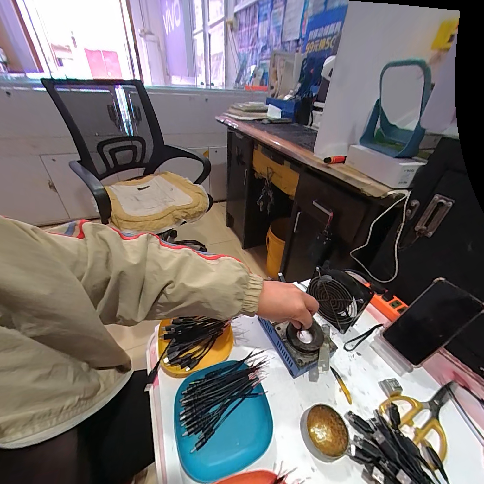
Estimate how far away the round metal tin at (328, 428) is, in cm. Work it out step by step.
Endpoints: (325, 404), (325, 460)
Physical size: about 8.8 cm
Size in the image = 460 - 404 = 56 px
Focal length: about 220 px
Distance = focal length * physical size / size in the image = 220 * 8.8 / 56 = 34.6 cm
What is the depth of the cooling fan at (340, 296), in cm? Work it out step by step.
Endpoints: (311, 279), (360, 315)
Physical size: about 14.1 cm
Size in the image = sqrt((360 - 311)^2 + (315 - 279)^2) = 61 px
Distance = focal length * physical size / size in the image = 220 * 14.1 / 61 = 50.9 cm
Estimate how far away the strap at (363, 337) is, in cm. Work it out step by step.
Endpoints: (344, 350), (383, 324)
Physical size: about 10.3 cm
Size in the image = sqrt((383 - 344)^2 + (350 - 324)^2) = 47 px
Distance = focal length * physical size / size in the image = 220 * 10.3 / 47 = 48.2 cm
